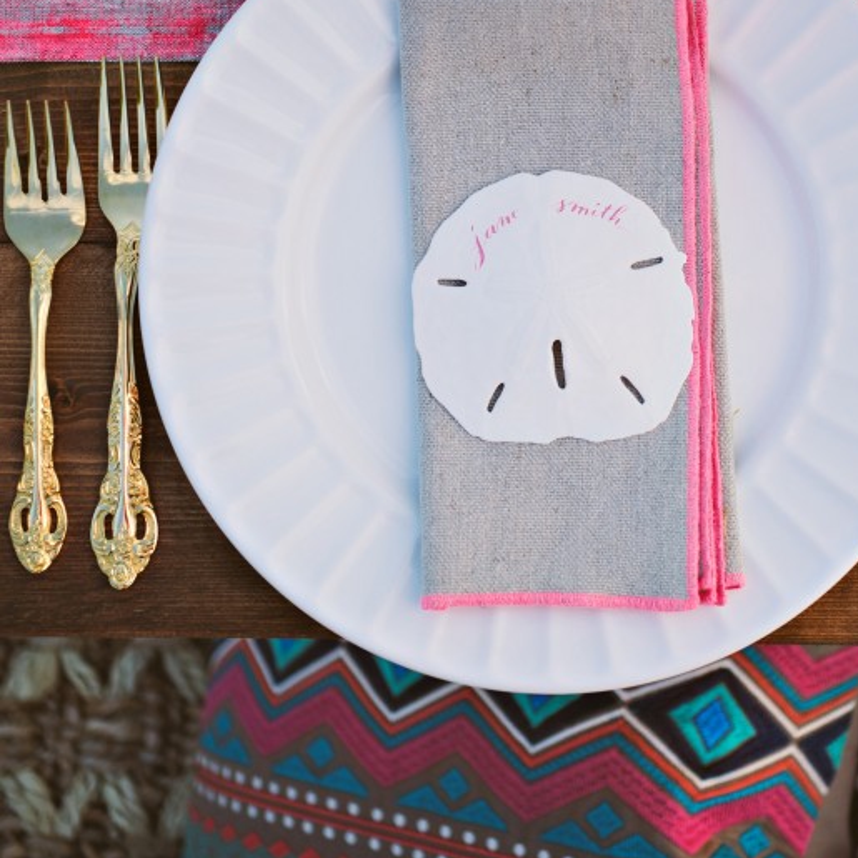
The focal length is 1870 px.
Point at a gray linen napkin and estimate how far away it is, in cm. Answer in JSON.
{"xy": [630, 142], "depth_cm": 64.5}
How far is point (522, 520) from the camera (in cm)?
63.8
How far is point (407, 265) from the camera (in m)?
0.669
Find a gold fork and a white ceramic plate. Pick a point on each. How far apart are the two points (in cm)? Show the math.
Gold fork: pixel (127, 475), depth ≈ 66.4 cm
White ceramic plate: pixel (340, 270), depth ≈ 66.7 cm
Difference across the image ≈ 10.5 cm
Depth difference = 66.7 - 66.4 = 0.3 cm
Distance = sqrt(difference across the image^2 + depth difference^2) = sqrt(10.5^2 + 0.3^2) = 10.5 cm
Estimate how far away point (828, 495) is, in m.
0.641
